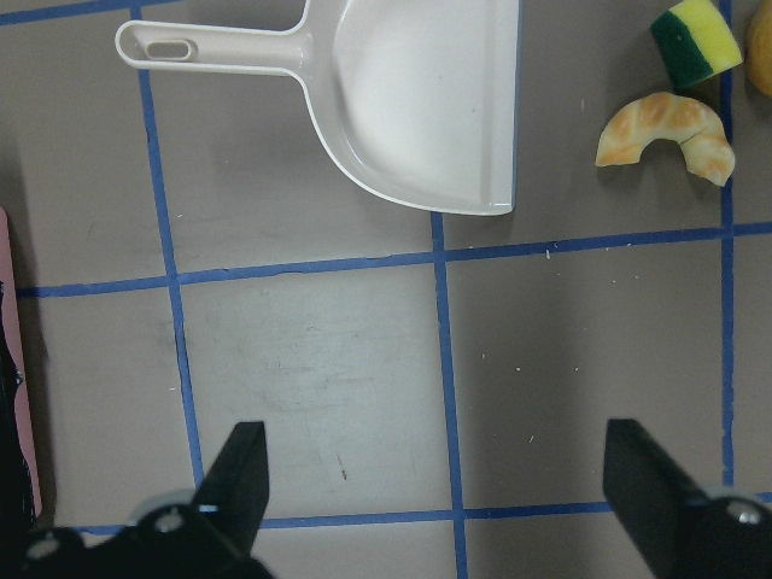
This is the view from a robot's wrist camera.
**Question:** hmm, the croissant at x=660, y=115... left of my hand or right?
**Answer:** Pretty sure it's right.

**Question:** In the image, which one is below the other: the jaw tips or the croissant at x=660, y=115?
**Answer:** The jaw tips appear below the croissant at x=660, y=115 in the image.

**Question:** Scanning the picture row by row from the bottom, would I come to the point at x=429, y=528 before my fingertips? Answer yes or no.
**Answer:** Yes.

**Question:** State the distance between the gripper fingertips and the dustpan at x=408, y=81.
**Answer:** Looks like 37.0 cm.

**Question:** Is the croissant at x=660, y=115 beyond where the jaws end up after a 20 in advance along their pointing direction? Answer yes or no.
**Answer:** No

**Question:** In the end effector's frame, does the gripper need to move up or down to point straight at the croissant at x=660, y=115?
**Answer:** It's up.

